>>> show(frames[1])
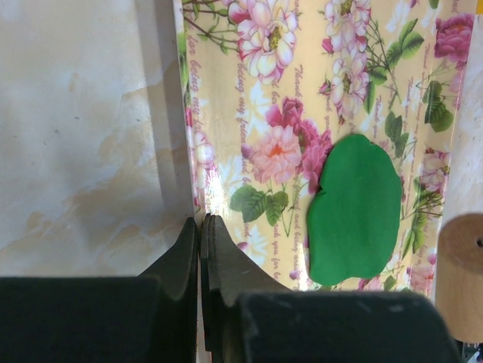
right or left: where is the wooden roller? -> Right
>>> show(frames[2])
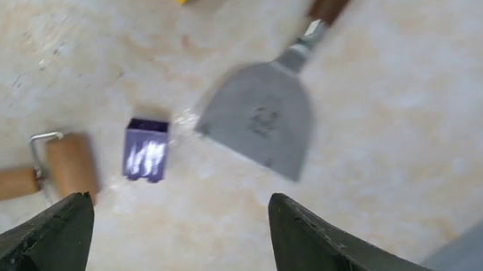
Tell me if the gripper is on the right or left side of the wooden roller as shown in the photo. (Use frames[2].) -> Right
